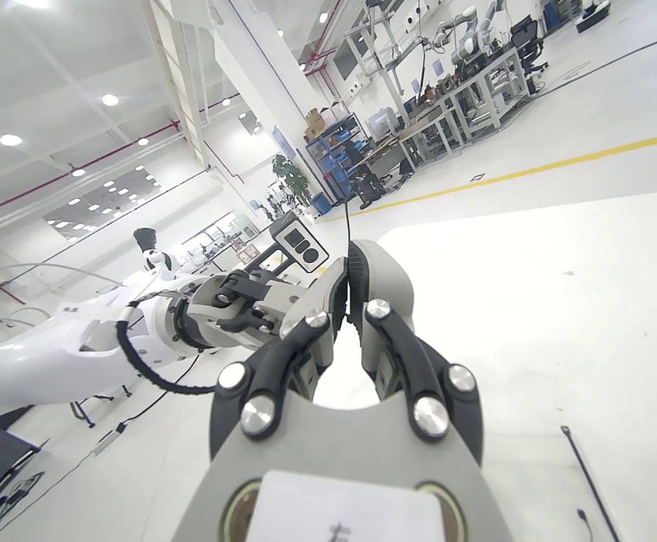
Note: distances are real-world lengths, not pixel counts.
Measured point to point, pixel column 254, row 163 and pixel column 544, row 97 are 6.3 metres apart.
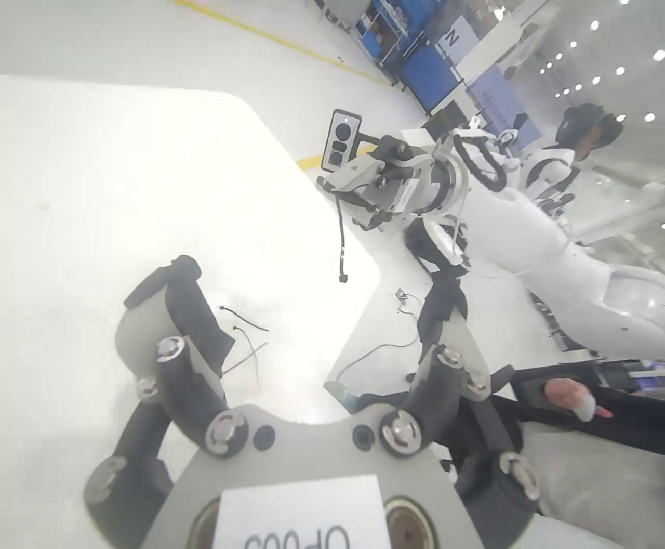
Measured point to point, pixel column 261, row 230 and pixel column 68, row 142 are 0.3 metres apart.
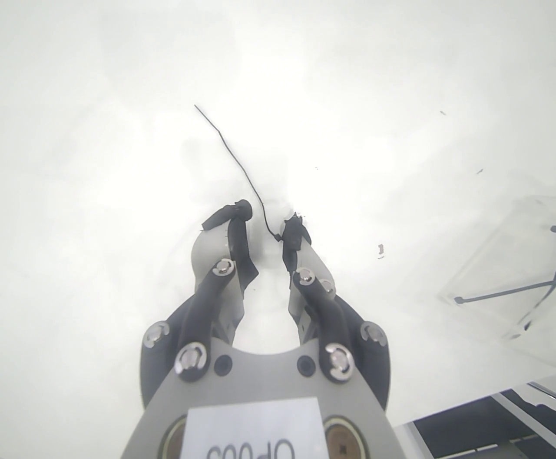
Measured point to point, pixel column 451, row 441 and the table at column 390, row 88 are 0.8 metres apart.
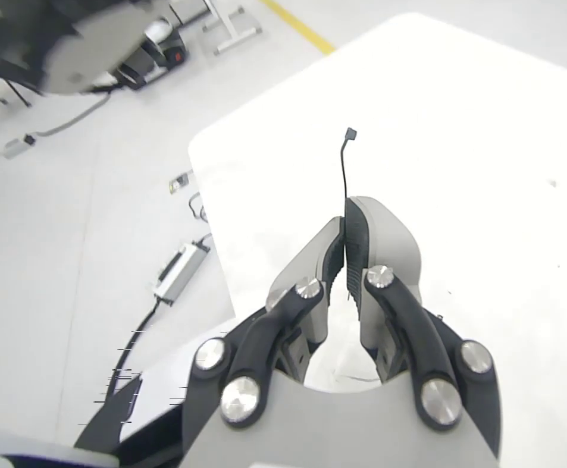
Measured point to point, pixel column 218, row 345 and pixel column 490, row 13 are 2.3 metres apart.
